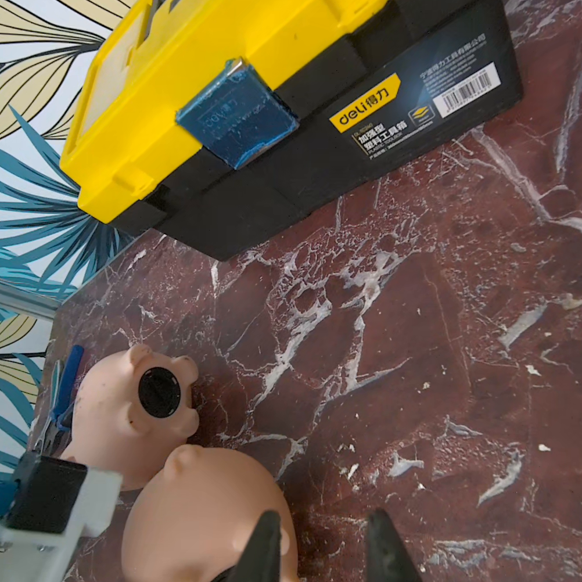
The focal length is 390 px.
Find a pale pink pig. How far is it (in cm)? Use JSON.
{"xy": [110, 421], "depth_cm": 32.8}
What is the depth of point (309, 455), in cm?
30.6
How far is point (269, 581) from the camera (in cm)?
7.7
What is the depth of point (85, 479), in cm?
20.4
